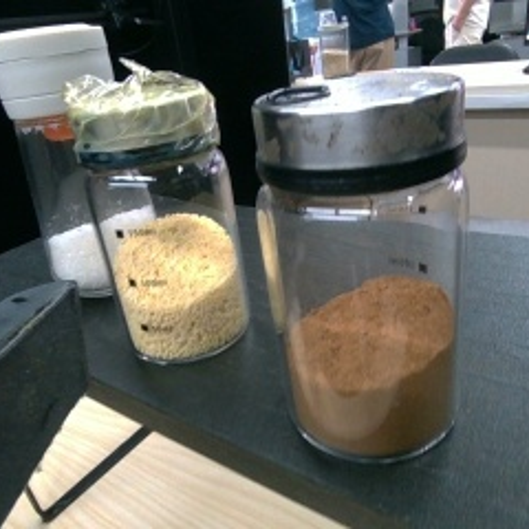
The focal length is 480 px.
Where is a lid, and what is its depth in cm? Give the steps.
Position in the image: (360, 133)
Edges: (257, 143), (461, 123)
Apparent size = sqrt((461 - 257)**2 + (143 - 123)**2) = 205 px
Actual size ~ 4.9 cm
Depth = focal length * actual size / apparent size = 480 * 4.9 / 205 = 11.5 cm
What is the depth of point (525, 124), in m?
1.365
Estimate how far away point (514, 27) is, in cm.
396.9
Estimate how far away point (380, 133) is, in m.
0.105
